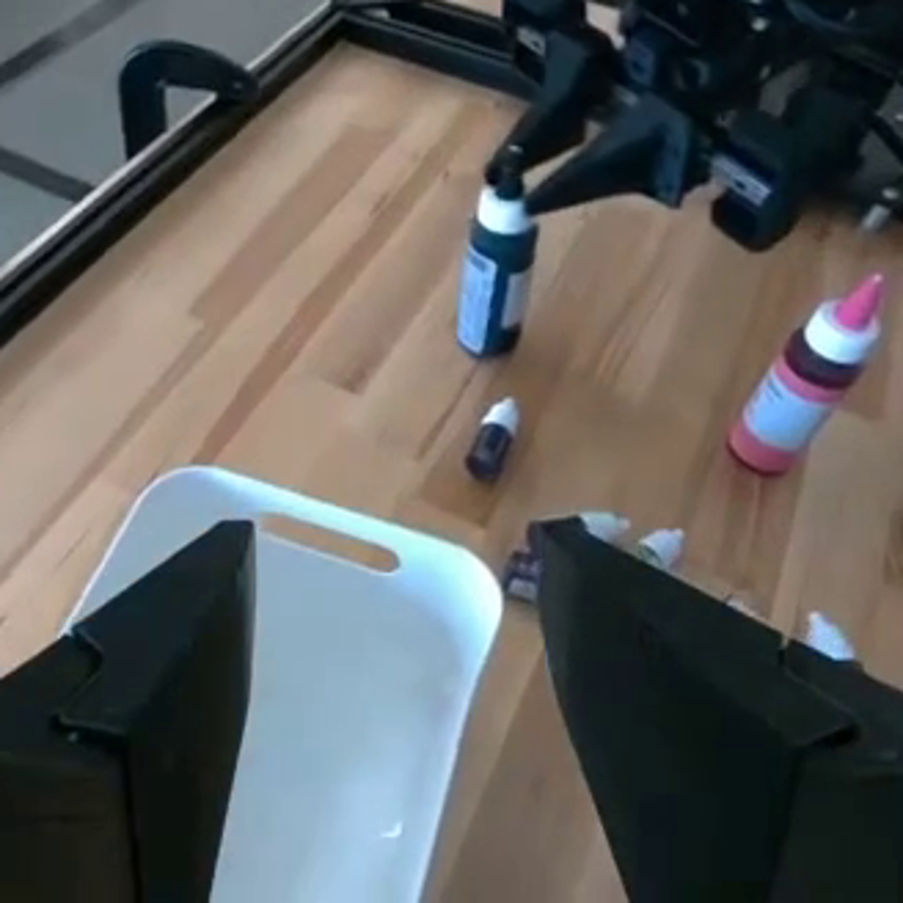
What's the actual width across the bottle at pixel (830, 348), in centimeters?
3.3 cm
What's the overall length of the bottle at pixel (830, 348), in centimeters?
About 11.5 cm.
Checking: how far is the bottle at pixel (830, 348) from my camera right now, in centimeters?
Looks like 40.3 cm.
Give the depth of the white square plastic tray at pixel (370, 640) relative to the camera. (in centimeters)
I'd say 38.7 cm.
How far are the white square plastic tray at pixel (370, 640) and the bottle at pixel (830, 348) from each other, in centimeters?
Best guess: 24.7 cm.
